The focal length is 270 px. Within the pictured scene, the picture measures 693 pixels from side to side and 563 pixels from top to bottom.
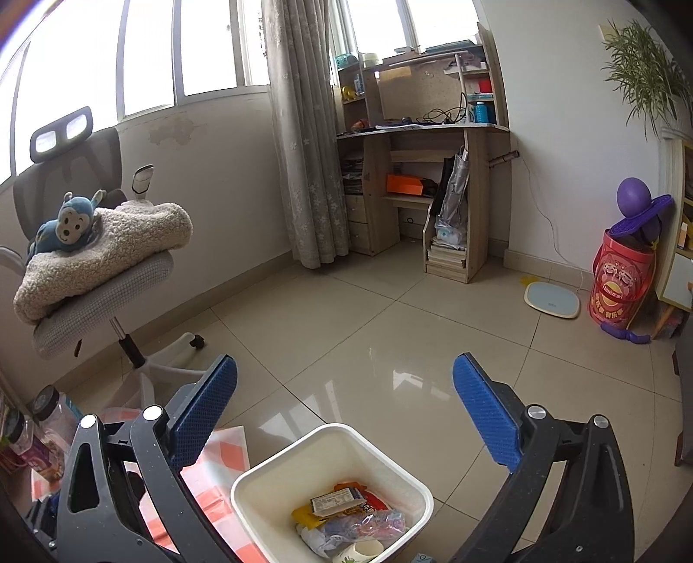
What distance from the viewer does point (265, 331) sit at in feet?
3.53

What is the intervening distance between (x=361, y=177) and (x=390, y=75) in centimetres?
77.0

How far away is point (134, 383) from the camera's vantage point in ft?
2.15

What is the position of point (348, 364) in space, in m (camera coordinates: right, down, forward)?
(0.005, 0.270, 0.865)

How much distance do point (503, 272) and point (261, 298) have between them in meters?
1.26

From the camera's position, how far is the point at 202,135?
1050 millimetres

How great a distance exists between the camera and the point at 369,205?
4.781 ft

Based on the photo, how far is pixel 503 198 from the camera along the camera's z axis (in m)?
1.15

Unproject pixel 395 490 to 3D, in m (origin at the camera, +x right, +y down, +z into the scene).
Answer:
(0.079, 0.334, 0.330)

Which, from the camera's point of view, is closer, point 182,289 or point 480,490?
point 480,490

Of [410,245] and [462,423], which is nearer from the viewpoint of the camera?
[462,423]

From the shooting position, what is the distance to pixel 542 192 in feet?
3.08

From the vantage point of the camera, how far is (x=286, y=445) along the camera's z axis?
0.61m

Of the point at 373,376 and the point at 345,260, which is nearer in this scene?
the point at 373,376

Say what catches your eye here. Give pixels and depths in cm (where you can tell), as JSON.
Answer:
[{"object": "paper cup", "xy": [362, 552]}, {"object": "red tub", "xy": [622, 282]}, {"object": "scale", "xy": [552, 298], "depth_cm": 92.1}, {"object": "wooden desk", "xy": [477, 209], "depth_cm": 106.5}]

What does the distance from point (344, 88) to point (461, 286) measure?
1.47 meters

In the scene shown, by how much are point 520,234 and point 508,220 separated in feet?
0.37

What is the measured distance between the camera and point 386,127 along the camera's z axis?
1.03m
